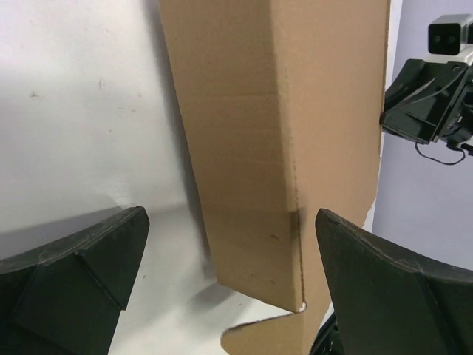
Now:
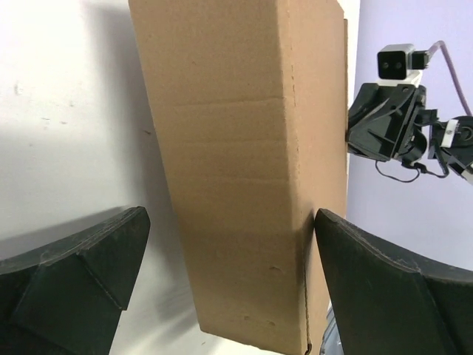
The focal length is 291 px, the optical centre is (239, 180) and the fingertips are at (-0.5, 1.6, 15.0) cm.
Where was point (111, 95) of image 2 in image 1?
[169, 86]
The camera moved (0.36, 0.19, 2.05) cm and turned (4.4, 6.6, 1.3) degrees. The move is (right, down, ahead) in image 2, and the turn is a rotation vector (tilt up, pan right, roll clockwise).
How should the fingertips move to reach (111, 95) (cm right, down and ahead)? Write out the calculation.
Same point in image 1: (169, 86)
Lens distortion: small
With the camera's turn undone = (169, 86) rotated by (-4.4, -6.6, -1.3) degrees = (132, 109)
Shift in x = 132 - 111 = 21 px
Pixels from centre = 132 - 239 = -107 px
Depth = (focal length × move right - pixels from centre × move ahead) / shift = (291 × 0.36 - (-107) × 2.05) / 21 = (104.76 - (-219.35)) / 21 = 324.11 / 21 = 15.4 cm
Right of the camera = (x - centre x) × depth / focal length = (111 - 239) × 15.4 / 291 = -6.8 cm
Down from the camera = (y - centre y) × depth / focal length = (95 - 180) × 15.4 / 291 = -4.5 cm
Offset = (right, down, depth) - fingertips = (-6.8, -4.5, 15.4) - (-0.5, 1.6, 15.0) = (-6.3, -6.1, 0.4) cm
Between the fingers? no
